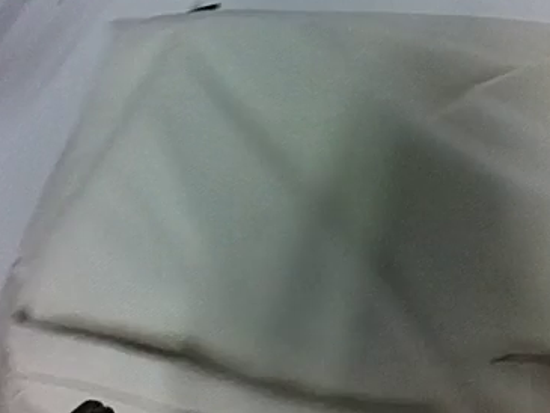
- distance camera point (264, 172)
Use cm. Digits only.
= 34.4
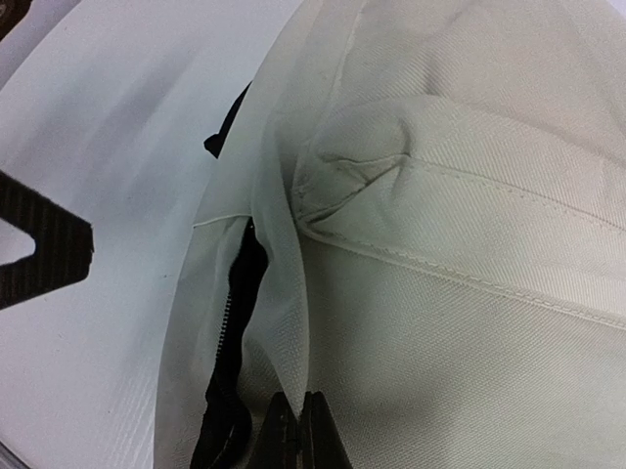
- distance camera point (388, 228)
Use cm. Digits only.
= 17.0
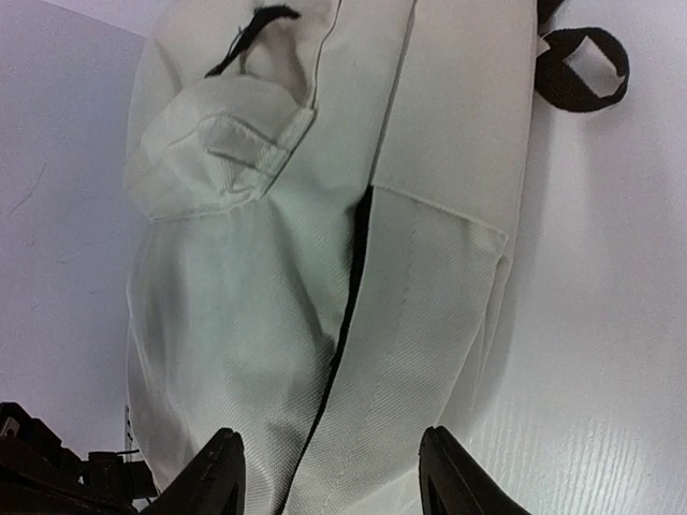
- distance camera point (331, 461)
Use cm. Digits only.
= 13.0
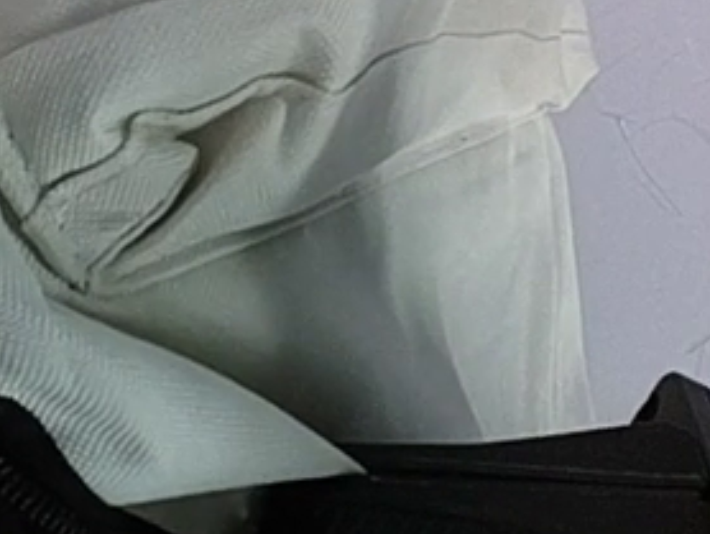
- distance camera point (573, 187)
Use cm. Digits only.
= 76.0
